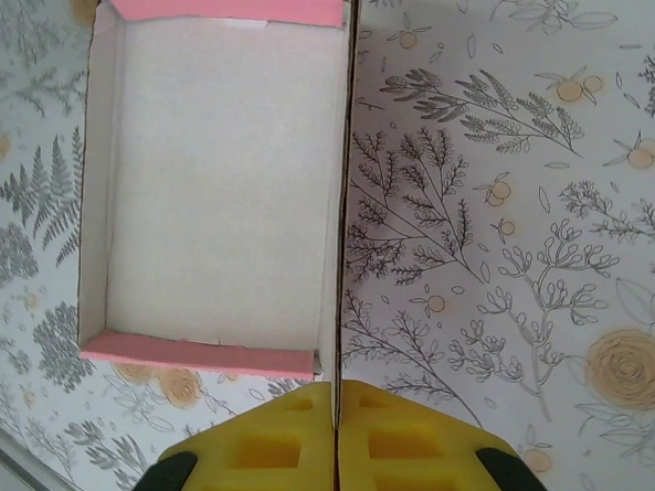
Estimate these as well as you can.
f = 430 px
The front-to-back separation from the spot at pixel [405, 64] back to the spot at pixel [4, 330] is 9 centimetres.
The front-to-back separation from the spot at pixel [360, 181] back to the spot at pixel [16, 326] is 8 centimetres.
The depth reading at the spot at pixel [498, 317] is 23 centimetres.
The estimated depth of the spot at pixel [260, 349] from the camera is 25 centimetres.
